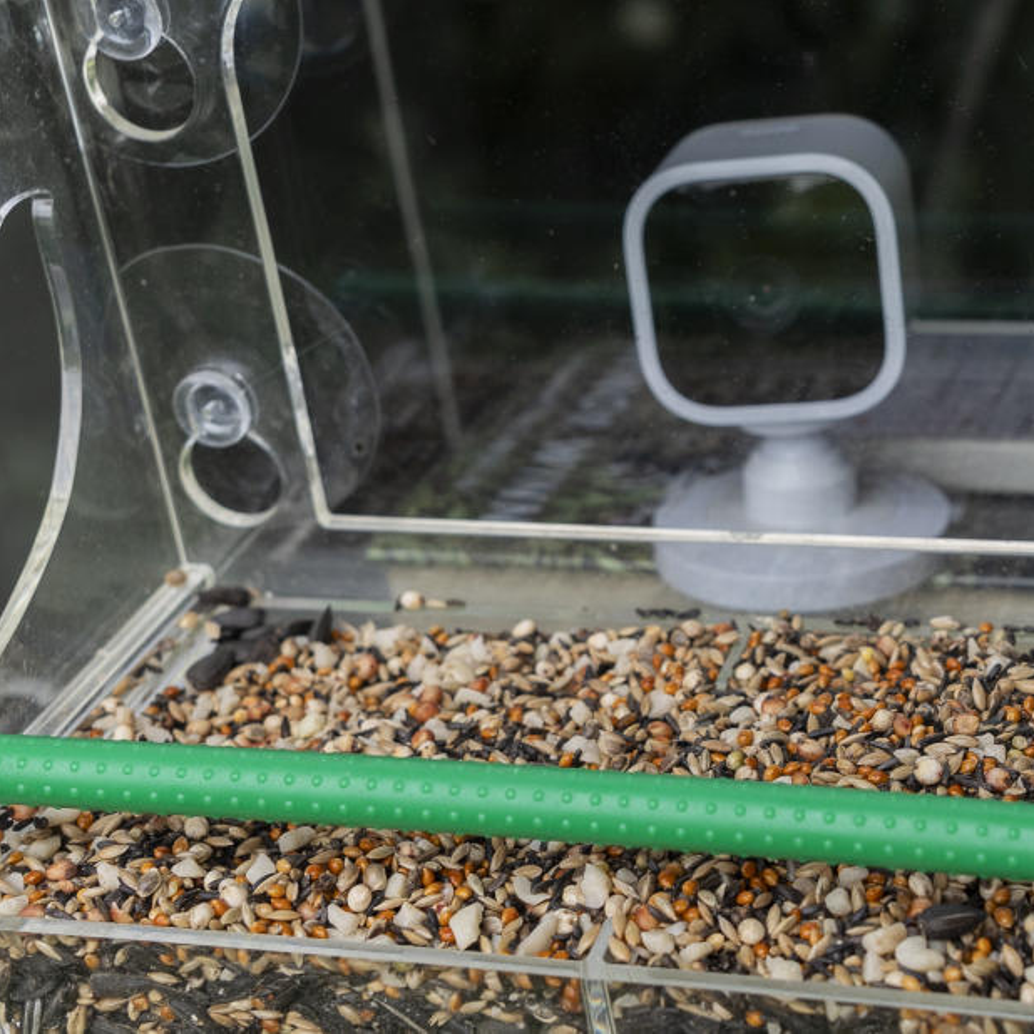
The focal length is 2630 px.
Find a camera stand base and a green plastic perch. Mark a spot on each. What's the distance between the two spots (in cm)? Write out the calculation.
Camera stand base: at (798, 563), depth ≈ 43.9 cm
Green plastic perch: at (700, 815), depth ≈ 35.2 cm
Difference across the image ≈ 3.4 cm
Depth difference = 43.9 - 35.2 = 8.7 cm
Total distance = √(difference across the image² + depth difference²) = √(3.4² + 8.7²) = 9.3 cm
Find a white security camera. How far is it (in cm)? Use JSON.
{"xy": [753, 397], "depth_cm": 44.7}
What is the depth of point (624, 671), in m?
0.42
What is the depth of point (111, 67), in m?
0.43
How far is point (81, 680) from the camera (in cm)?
42.8
